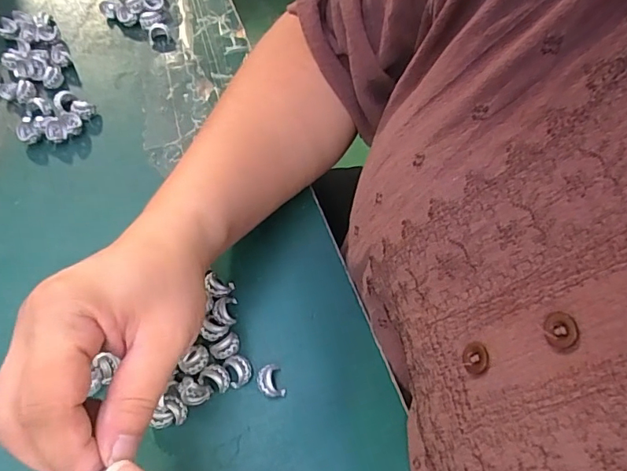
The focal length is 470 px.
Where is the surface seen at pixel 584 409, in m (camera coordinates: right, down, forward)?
(0.094, 0.060, 0.164)

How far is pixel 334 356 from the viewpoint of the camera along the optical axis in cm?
29.1

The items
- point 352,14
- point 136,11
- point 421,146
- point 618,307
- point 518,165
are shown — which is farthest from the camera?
point 136,11

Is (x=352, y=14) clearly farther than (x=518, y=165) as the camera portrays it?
Yes

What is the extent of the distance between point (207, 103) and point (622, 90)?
0.933ft

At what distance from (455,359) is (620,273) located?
0.073 m

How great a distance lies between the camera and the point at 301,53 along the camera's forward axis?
0.306m

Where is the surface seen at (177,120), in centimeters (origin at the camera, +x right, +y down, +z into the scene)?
(-10.5, -8.9, 36.5)

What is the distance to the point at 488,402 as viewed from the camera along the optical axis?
7.49 inches

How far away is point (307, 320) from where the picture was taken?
300mm

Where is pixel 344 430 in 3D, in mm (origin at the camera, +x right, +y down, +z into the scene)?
(18, 112, 273)

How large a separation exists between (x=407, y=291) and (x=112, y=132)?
25.8 centimetres

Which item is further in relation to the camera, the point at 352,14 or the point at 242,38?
the point at 242,38

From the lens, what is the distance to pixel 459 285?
207mm

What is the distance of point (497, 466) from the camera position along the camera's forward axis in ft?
0.613

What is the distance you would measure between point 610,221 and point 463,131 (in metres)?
0.068

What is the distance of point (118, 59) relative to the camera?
39.0 centimetres

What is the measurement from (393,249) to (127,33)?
312 mm

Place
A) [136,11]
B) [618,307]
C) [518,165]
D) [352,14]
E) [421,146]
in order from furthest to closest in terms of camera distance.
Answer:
[136,11], [352,14], [421,146], [518,165], [618,307]

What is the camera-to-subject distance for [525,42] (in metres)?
0.183

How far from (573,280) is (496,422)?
0.208ft

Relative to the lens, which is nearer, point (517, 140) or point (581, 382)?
point (581, 382)

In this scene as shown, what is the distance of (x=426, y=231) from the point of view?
0.707ft
